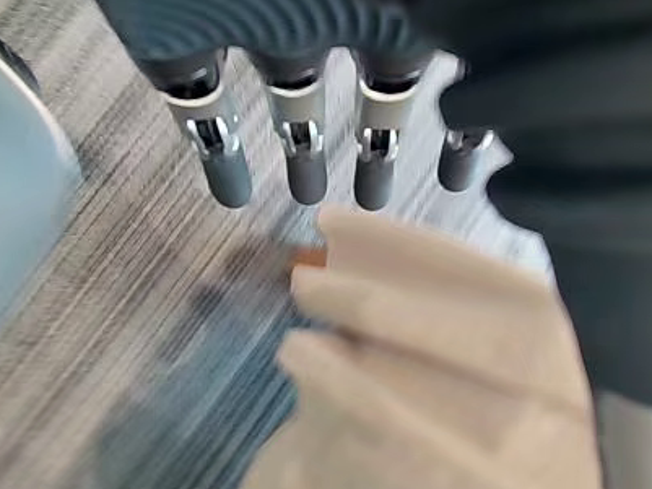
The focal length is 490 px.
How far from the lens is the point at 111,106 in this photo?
562 mm

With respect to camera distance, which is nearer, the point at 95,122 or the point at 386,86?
the point at 386,86

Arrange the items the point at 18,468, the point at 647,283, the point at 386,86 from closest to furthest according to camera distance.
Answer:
the point at 647,283 → the point at 386,86 → the point at 18,468

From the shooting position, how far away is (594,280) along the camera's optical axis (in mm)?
64

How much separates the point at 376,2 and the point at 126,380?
590 millimetres

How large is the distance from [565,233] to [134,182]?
57.4 centimetres

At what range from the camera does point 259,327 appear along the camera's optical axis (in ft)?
2.08

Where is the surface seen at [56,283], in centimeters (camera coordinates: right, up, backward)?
(-29.8, -4.4, -54.1)

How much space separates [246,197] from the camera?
0.17 meters

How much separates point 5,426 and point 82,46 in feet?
1.39

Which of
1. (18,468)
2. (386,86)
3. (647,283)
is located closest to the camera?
(647,283)

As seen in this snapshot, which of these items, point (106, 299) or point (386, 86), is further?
point (106, 299)

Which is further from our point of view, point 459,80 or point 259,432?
point 259,432

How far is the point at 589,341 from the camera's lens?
7.0cm

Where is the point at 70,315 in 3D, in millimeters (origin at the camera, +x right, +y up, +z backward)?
(-287, -81, -548)

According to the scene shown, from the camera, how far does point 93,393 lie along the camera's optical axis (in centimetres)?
55.9

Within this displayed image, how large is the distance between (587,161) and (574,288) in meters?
0.02

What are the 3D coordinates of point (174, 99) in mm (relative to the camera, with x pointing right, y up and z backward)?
(-38, 36, -125)

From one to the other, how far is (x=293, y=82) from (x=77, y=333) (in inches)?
20.44

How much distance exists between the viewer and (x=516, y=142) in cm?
6.3

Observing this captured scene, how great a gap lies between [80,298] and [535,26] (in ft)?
1.93

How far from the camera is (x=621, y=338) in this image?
0.06m

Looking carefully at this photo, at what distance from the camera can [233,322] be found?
2.038ft
